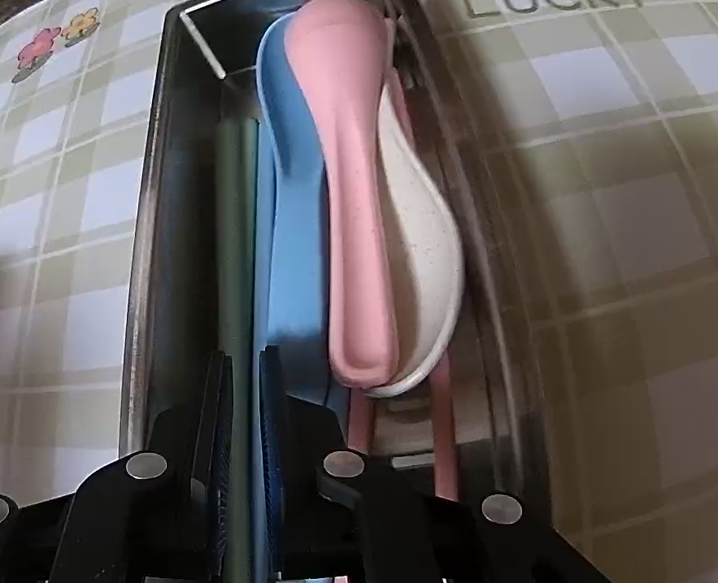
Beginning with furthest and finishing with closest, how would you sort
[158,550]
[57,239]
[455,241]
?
[57,239], [455,241], [158,550]

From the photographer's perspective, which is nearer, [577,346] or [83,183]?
[577,346]

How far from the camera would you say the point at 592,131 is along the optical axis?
15.8 centimetres

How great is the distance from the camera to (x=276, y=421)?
9.3cm

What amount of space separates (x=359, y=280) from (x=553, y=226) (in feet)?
0.218

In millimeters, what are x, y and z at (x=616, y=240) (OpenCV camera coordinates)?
(82, -14, 143)

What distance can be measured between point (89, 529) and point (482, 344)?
0.325ft

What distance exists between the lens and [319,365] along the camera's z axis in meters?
0.129

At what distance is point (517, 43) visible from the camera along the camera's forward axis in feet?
0.585

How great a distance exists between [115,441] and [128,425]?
52 mm

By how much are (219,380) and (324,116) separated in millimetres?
87

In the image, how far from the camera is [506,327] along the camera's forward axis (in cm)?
10.2

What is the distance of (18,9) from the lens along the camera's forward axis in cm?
37.0

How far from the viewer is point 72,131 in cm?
21.7

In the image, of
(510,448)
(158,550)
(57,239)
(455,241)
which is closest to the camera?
(158,550)

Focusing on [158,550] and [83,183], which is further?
[83,183]

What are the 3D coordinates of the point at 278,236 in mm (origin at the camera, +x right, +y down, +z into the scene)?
(-23, -16, 145)

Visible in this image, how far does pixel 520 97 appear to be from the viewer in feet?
0.554

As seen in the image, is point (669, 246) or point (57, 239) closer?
point (669, 246)

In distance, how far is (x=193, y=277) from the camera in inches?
5.64

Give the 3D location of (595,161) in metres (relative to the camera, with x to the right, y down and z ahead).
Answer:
(0.082, -0.041, 0.154)

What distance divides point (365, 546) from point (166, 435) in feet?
0.139

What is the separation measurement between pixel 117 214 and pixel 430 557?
0.179m
